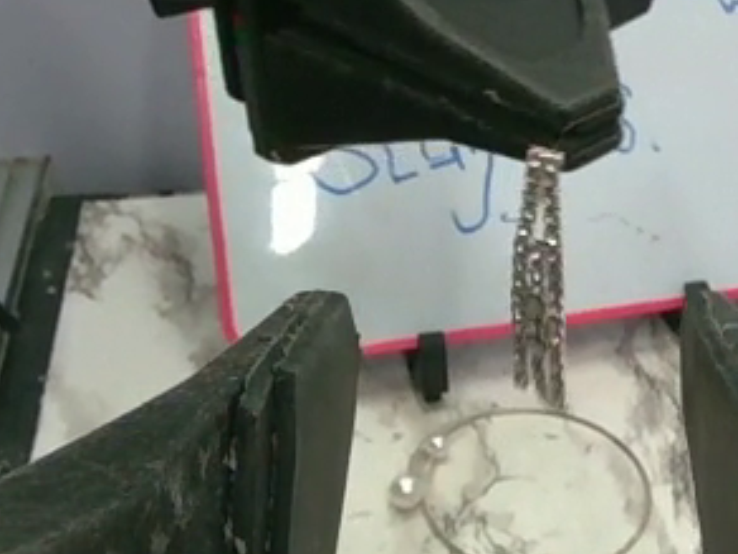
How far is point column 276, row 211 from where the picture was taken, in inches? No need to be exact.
~22 inches.
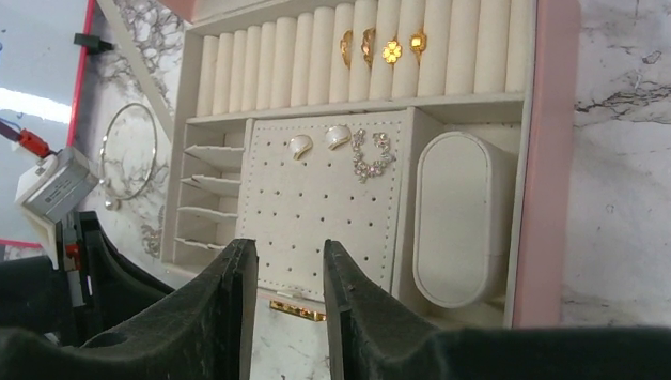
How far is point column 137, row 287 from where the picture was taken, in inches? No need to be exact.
~13 inches.
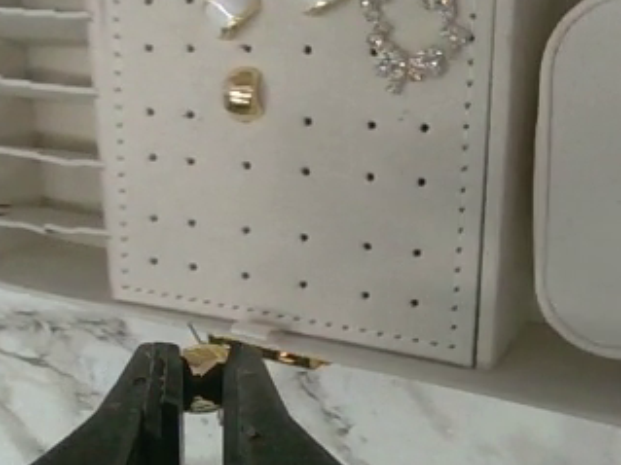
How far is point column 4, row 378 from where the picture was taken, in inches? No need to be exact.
~16 inches.
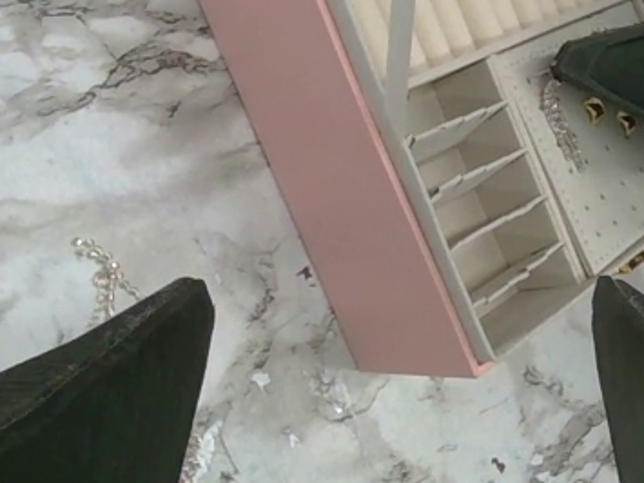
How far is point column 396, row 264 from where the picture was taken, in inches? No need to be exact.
~11 inches.
